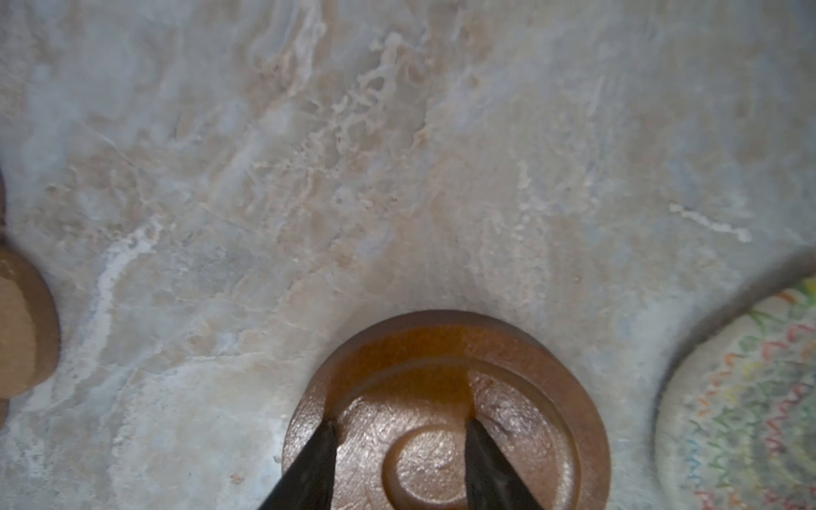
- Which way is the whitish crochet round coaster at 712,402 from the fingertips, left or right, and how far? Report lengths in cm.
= right: 10.4
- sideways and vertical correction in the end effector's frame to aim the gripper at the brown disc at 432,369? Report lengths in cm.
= right: 1.4; up: 2.1
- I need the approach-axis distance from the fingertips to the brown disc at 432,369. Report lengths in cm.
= 0.8
